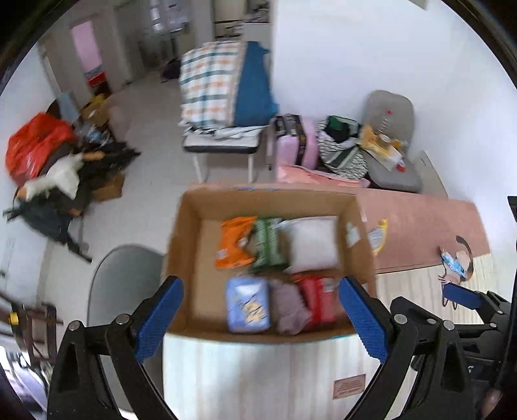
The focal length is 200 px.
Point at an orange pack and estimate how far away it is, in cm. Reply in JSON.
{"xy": [234, 242], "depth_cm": 34.9}
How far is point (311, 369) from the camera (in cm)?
27.5
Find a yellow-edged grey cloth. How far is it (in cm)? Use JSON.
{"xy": [378, 239], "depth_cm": 40.3}
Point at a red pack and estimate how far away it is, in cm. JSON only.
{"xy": [320, 300], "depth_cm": 30.3}
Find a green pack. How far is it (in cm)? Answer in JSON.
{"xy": [268, 246], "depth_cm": 34.6}
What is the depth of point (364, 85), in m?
0.783
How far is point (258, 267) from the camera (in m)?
0.347
